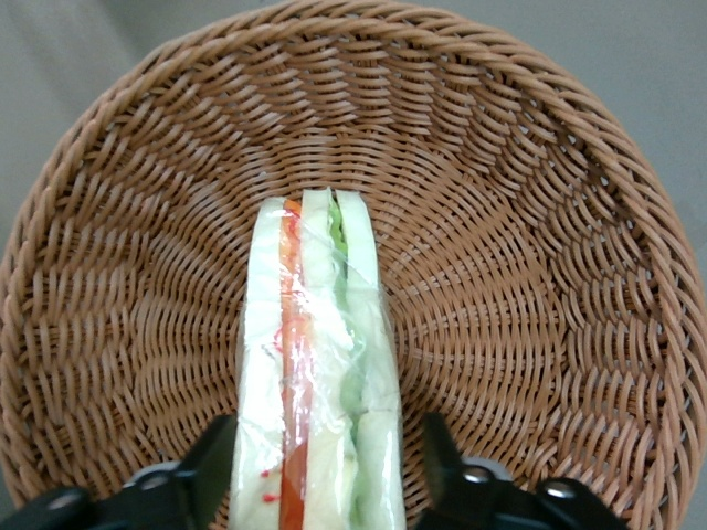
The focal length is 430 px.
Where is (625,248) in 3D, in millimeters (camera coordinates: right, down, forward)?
(108, -9, 171)

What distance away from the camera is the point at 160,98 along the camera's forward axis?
0.618 feet

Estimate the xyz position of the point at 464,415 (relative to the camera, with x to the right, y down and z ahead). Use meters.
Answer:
(0.052, 0.070, 0.208)

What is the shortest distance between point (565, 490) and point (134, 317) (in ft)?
0.695

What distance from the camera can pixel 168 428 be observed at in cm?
22.1

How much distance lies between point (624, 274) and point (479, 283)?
6.1 cm

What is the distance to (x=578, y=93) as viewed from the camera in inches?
6.51

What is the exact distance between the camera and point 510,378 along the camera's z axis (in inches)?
8.07

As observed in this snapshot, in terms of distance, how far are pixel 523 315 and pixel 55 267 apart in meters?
0.220

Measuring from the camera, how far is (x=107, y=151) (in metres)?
0.190

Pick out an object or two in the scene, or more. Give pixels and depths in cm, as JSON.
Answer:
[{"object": "basket", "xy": [530, 276], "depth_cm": 20.8}, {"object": "sandwich", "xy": [315, 364], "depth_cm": 12.9}]

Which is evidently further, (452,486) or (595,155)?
(595,155)

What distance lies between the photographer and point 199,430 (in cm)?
21.8

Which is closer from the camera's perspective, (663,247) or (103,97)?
(663,247)

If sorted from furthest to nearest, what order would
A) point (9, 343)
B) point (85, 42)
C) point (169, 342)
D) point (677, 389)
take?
point (85, 42) → point (169, 342) → point (9, 343) → point (677, 389)

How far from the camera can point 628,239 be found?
0.167 metres

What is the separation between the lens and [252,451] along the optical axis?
0.115m

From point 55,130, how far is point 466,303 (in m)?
0.251
